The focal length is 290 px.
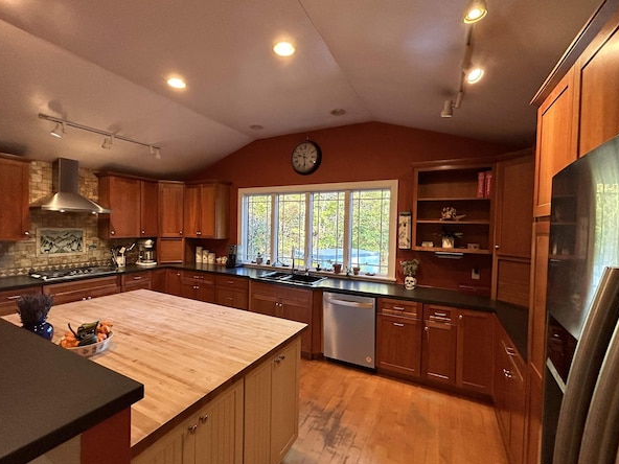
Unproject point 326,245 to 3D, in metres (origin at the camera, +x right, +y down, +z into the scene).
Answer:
(0.24, 0.19, 4.05)

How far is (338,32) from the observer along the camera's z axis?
186cm

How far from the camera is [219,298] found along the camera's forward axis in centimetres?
419

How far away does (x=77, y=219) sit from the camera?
422 cm

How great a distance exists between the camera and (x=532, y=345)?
4.70ft

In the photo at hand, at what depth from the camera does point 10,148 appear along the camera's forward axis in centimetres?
333

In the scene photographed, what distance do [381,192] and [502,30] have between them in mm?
2264

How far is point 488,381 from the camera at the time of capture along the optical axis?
2.56m

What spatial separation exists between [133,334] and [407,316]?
2.39 metres

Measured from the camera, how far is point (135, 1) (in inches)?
68.4

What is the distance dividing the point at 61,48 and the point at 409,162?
3.48 metres

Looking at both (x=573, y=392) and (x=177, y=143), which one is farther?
(x=177, y=143)

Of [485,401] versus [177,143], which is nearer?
[485,401]

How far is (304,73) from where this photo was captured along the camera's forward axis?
2.53m

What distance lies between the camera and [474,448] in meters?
2.08

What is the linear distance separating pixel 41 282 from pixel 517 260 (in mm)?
5076

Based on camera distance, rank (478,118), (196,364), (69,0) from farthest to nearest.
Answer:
1. (478,118)
2. (69,0)
3. (196,364)

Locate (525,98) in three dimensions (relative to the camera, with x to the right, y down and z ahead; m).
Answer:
(1.54, -0.95, 2.07)

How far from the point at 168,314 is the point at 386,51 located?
7.88ft

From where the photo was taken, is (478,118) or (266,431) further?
(478,118)

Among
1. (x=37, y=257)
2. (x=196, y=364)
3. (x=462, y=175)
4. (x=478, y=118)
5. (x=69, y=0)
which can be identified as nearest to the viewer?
(x=196, y=364)

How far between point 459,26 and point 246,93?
2.04 metres

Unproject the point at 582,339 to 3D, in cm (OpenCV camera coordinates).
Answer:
(50, 20, 53)
